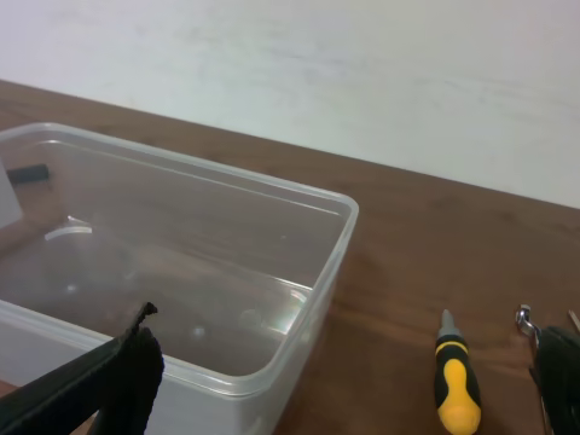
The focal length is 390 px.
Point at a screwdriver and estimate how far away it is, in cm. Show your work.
Location: (457, 388)
Endpoints: (435, 375), (471, 370)
Apparent size = sqrt((471 - 435)^2 + (375 - 370)^2) = 36 px
Physical size: about 2.5 cm
Distance from the camera = focal length * physical size / apparent size = 390 * 2.5 / 36 = 27.1 cm
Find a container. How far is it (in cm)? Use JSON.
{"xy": [112, 222], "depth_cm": 38.3}
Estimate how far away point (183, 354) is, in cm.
28.1
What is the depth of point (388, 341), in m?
0.318
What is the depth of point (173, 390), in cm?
18.5
